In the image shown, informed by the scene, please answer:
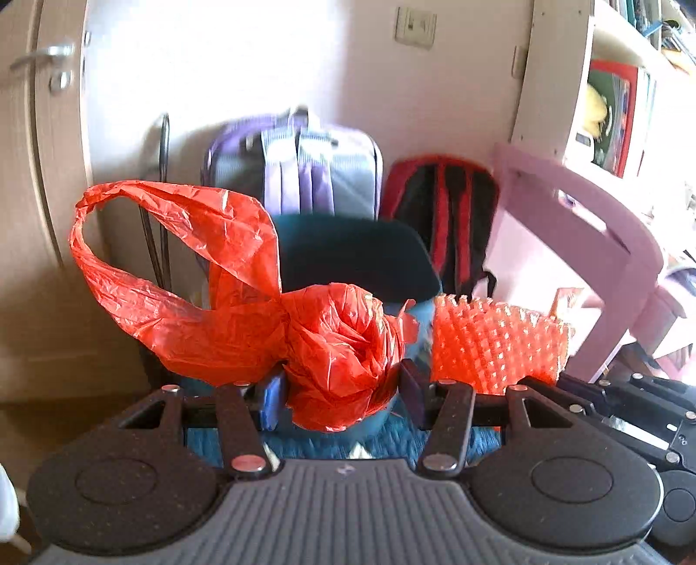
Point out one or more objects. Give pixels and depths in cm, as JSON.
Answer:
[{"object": "purple backpack", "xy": [304, 174], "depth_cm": 47.3}, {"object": "crumpled orange plastic bag", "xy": [335, 348], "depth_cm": 12.6}]

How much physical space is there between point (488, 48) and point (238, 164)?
61.1 cm

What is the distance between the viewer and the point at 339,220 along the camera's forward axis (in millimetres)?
486

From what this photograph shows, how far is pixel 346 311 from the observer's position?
133 mm

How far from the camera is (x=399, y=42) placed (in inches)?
20.64

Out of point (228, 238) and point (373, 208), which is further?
point (373, 208)

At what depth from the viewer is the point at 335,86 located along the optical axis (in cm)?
57.2

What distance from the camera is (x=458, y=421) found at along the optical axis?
0.074m

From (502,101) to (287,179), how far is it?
55.6 cm

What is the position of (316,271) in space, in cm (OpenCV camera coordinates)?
(-4.8, -2.7, 52.2)

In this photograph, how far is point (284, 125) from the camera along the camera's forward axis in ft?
1.421

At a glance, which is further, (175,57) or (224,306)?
(175,57)

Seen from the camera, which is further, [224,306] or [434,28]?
[434,28]

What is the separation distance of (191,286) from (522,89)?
3.159ft

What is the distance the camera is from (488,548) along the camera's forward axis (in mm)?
36

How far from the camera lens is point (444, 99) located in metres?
0.606

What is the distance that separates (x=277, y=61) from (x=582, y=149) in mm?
647

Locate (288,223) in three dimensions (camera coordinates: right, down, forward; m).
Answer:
(-0.085, -0.097, 0.471)
